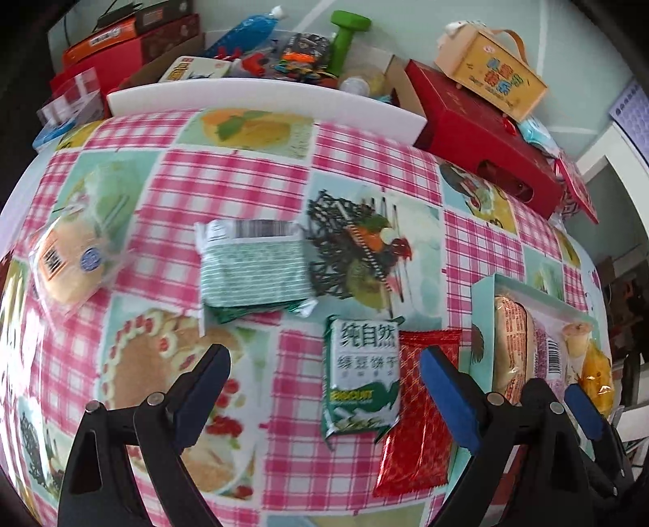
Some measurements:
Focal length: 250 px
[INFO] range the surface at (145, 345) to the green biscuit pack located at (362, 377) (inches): 5.4
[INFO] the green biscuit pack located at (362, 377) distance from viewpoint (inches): 5.0
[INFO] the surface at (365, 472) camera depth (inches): 5.0
